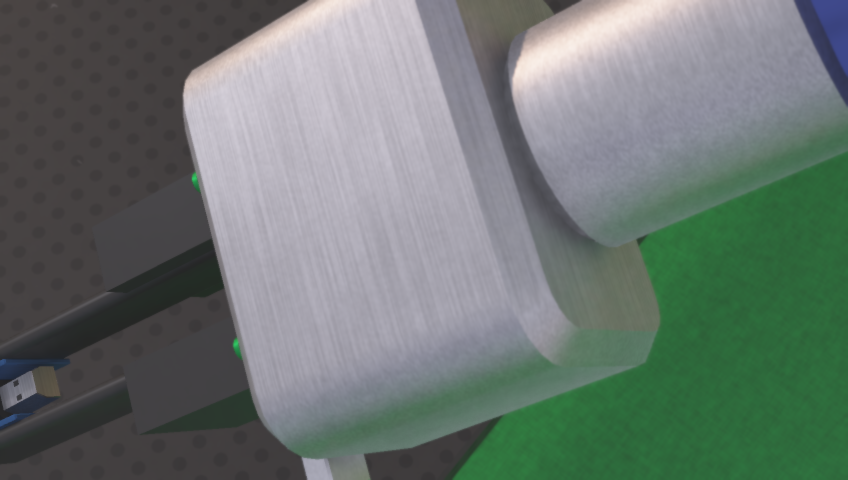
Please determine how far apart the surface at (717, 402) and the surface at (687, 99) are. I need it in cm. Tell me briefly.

My estimate is 123.9 centimeters.

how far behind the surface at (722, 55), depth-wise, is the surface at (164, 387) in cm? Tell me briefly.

Approximately 6.1 centimeters.

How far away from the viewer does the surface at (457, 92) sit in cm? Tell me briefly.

20.1 centimeters.

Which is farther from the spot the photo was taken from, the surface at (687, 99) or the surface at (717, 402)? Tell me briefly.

The surface at (717, 402) is further.

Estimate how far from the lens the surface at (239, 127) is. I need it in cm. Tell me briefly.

Estimated at 22.3 centimeters.

